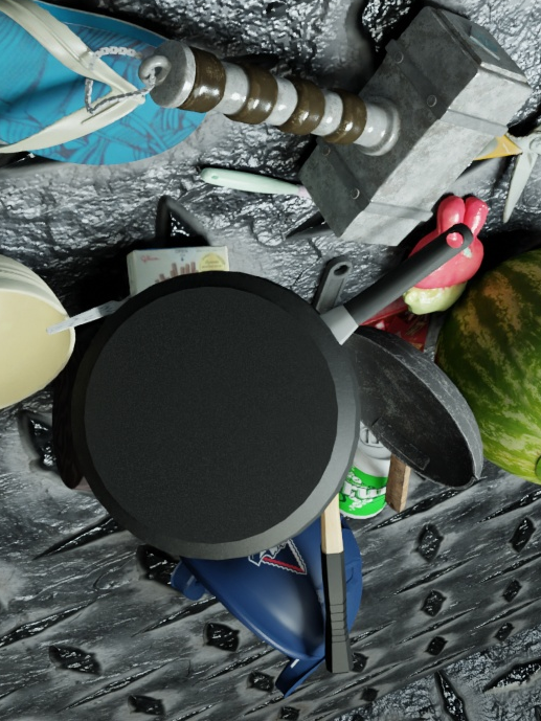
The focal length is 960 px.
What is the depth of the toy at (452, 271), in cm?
93.3
